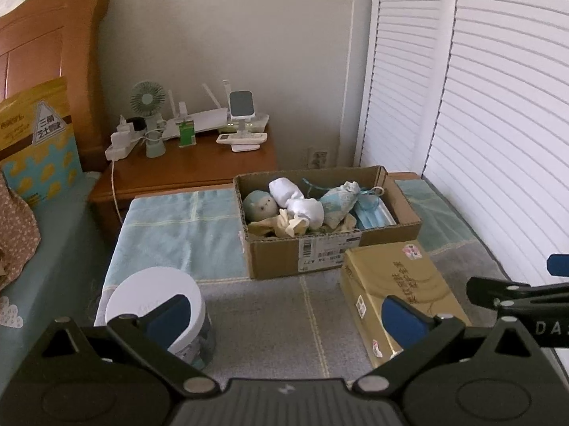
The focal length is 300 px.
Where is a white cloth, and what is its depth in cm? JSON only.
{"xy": [281, 189], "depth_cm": 39.4}
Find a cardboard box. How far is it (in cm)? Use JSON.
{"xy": [401, 270], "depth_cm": 29.3}
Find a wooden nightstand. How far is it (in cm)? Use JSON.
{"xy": [208, 162], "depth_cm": 71.1}
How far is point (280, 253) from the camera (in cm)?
33.0
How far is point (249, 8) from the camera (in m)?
0.732
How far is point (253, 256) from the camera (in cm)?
32.5
